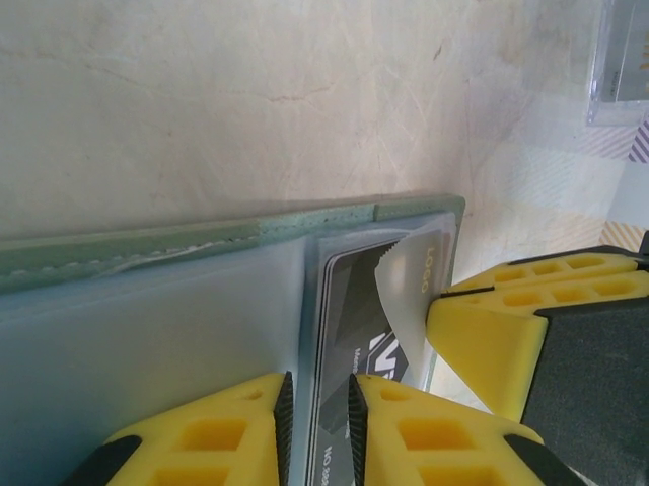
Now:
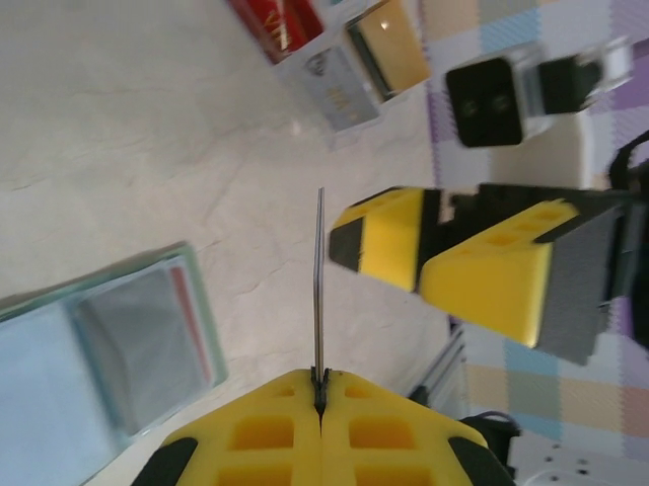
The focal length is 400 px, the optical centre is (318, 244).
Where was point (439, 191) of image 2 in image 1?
moved
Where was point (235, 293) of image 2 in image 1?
hidden
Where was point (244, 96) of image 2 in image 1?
out of view
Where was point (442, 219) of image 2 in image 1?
out of view
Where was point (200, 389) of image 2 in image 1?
hidden
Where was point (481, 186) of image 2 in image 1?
moved
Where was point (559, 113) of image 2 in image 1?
out of view
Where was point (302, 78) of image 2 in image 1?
out of view
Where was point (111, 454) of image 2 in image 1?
out of view
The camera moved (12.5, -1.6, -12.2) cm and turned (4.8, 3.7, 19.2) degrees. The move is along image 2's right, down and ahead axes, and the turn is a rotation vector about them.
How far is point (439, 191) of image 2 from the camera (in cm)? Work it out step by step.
Same point in image 1: it moved, so can't triangulate
Depth by eye ≈ 22.0 cm
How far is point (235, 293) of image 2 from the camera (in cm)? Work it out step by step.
Same point in image 1: hidden, so can't triangulate
Depth by eye ≈ 31.1 cm
